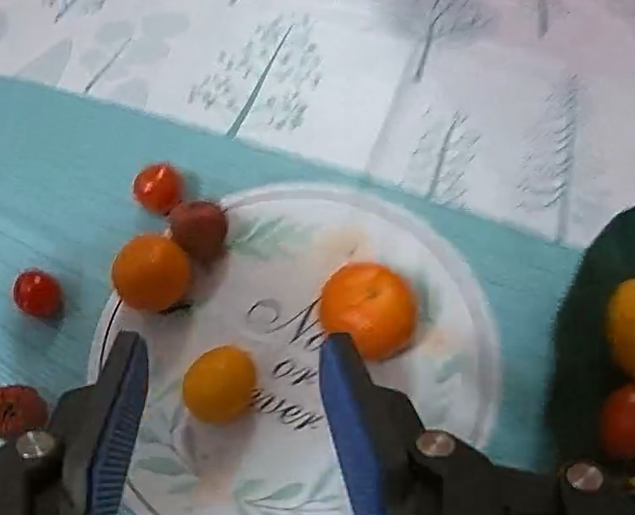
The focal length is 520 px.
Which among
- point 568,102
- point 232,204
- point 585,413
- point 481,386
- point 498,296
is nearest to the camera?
point 585,413

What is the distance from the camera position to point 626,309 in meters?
0.206

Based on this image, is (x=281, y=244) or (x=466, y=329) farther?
(x=281, y=244)

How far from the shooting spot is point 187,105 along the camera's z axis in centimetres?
32.4

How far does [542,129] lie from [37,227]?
0.323 meters

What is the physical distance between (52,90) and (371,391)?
0.353m

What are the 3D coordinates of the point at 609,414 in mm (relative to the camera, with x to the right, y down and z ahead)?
(134, 73, 202)

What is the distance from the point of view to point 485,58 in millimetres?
334

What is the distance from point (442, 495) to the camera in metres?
0.073

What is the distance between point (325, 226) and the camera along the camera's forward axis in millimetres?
278

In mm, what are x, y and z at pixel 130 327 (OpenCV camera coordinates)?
(-95, 37, 254)

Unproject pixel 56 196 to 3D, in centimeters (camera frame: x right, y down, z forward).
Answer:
(-16.3, -3.7, 29.4)

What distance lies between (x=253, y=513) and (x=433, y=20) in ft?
1.127

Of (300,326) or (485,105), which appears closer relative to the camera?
(300,326)

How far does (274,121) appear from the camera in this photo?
31.3cm

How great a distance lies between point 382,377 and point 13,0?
1.620 feet

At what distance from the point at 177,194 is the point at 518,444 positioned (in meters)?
0.218

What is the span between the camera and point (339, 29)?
352 millimetres

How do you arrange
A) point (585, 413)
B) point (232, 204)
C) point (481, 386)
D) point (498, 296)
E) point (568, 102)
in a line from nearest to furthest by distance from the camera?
point (585, 413), point (481, 386), point (498, 296), point (232, 204), point (568, 102)

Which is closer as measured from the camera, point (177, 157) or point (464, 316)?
point (464, 316)

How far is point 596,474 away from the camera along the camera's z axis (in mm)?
75

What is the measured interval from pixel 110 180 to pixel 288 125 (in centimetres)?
11.5

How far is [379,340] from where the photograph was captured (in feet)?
0.721
